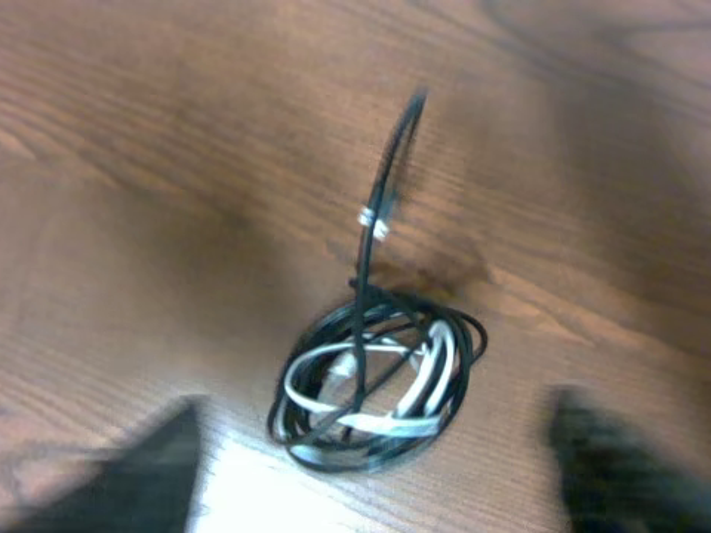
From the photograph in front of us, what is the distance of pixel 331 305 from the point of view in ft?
1.179

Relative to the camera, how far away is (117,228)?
369 mm

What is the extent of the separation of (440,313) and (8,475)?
331 millimetres

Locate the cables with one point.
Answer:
(372, 388)

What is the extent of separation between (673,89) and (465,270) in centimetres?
22.8

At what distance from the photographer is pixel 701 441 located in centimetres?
34.1

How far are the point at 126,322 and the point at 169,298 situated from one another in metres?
0.036

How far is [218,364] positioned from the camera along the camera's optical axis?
1.162 ft

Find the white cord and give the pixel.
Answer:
(431,376)

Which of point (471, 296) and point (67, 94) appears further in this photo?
point (67, 94)

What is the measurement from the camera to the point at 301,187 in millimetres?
372

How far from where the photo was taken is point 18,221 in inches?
14.63

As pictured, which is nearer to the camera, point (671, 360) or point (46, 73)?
point (671, 360)

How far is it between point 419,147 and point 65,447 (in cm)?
34.4

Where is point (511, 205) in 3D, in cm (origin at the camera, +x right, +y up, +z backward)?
(12.1, 4.7, -36.8)

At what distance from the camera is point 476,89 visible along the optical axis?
0.382 m

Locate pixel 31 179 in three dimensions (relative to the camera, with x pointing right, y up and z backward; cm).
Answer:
(-25.2, 6.8, -37.6)

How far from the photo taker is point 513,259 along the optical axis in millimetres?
362

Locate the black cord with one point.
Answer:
(391, 156)
